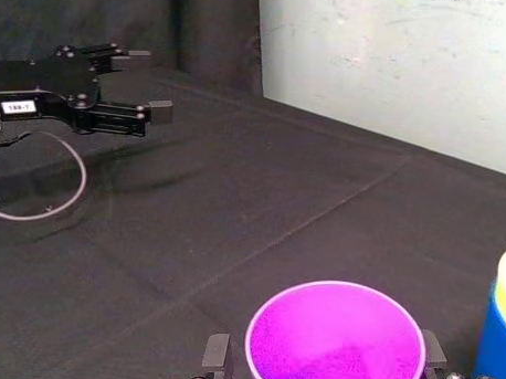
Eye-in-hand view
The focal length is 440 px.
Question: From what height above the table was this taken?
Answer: 201 mm

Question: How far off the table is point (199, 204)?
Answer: 0 mm

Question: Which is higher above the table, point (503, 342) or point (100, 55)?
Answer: Point (100, 55)

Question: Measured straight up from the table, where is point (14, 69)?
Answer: 119 mm

